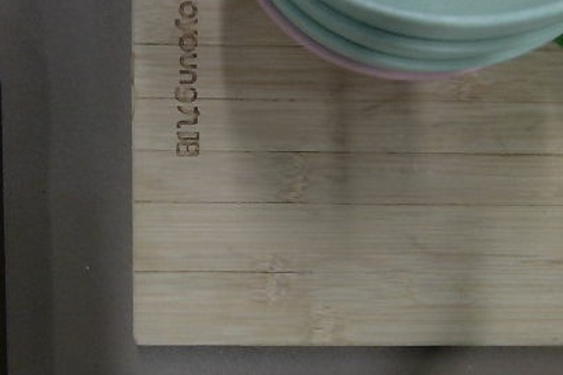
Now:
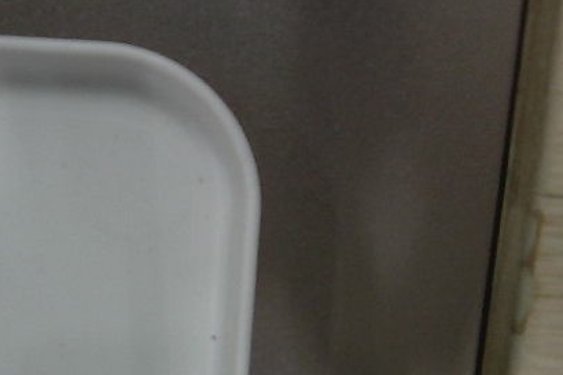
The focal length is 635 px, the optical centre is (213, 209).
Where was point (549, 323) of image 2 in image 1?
[146, 112]
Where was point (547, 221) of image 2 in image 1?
[136, 57]
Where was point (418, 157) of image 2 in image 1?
[84, 35]
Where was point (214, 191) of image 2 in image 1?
out of view
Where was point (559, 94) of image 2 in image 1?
out of view
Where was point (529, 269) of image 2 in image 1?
[131, 84]
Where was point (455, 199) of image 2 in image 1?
[108, 58]
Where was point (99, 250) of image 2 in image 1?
out of view
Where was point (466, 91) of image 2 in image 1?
out of view
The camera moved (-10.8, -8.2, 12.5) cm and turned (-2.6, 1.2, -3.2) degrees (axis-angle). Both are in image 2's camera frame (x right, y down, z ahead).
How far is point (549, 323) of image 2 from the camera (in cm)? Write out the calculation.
In image 1: (146, 112)
Lens distortion: small
Without the rotation = (146, 112) rotated by (2.6, -1.2, 3.2) degrees = (138, 78)
Shift in x = 138 − 549 = -411 px
Pixels from centre = 138 − 213 = -75 px
Depth = (focal length × move right − pixels from centre × move ahead) / shift = (635 × (-10.8) − (-75) × 12.5) / (-411) = (-6858 − (-937.5)) / (-411) = -5920.5 / (-411) = 14.4 cm
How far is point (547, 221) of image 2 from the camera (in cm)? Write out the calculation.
In image 1: (136, 57)
Lens distortion: small
Without the rotation = (136, 57) rotated by (2.6, -1.2, 3.2) degrees = (131, 21)
Shift in x = 131 − 547 = -416 px
Pixels from centre = 131 − 213 = -82 px
Depth = (focal length × move right − pixels from centre × move ahead) / shift = (635 × (-10.8) − (-82) × 12.5) / (-416) = (-6858 − (-1025)) / (-416) = -5833 / (-416) = 14.0 cm
